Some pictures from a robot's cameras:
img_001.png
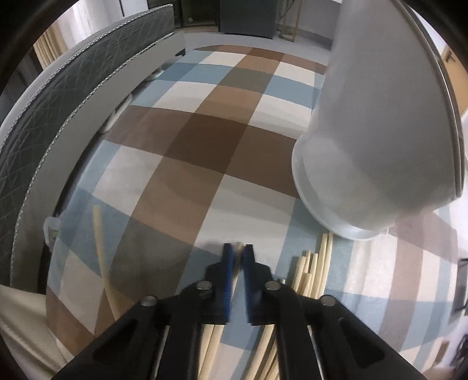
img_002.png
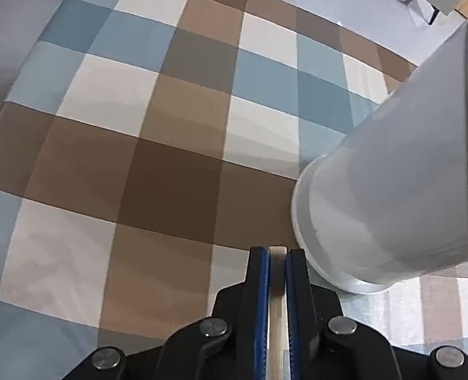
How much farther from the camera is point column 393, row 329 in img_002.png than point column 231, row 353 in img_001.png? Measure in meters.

0.139

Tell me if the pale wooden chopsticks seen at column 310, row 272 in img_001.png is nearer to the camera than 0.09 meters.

nope

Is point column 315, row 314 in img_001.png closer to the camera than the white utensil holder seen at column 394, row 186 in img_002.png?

yep

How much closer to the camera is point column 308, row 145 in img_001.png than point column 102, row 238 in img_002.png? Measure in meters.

0.083

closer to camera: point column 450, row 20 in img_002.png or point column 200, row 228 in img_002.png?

point column 200, row 228 in img_002.png

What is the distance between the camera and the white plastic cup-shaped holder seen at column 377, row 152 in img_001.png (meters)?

0.056

